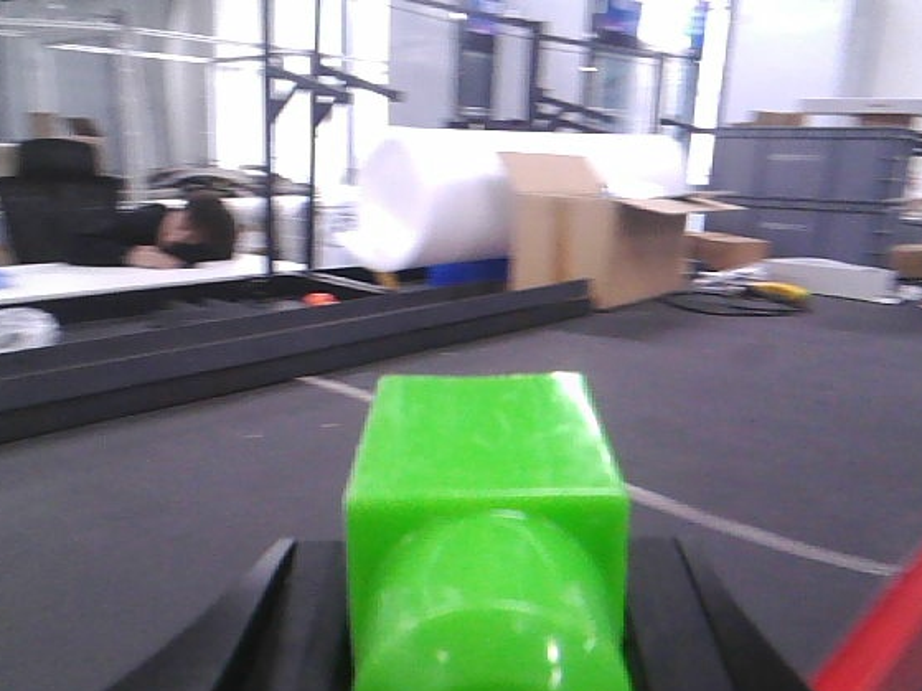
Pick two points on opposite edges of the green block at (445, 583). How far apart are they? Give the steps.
Physical span ≈ 3.3 cm
Edge pixels: (348, 586), (625, 580)
Span in the image = sqrt((625 - 348)^2 + (586 - 580)^2) = 277 px
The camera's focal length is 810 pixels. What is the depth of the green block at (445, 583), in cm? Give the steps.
Distance = focal length * physical span / span in the image = 810 * 3.3 / 277 = 9.6 cm
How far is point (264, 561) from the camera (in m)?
0.112
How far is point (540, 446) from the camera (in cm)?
10.6
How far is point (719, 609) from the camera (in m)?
0.100
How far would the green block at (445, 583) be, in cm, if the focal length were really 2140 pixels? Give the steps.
Distance = focal length * physical span / span in the image = 2140 * 3.3 / 277 = 25.5 cm
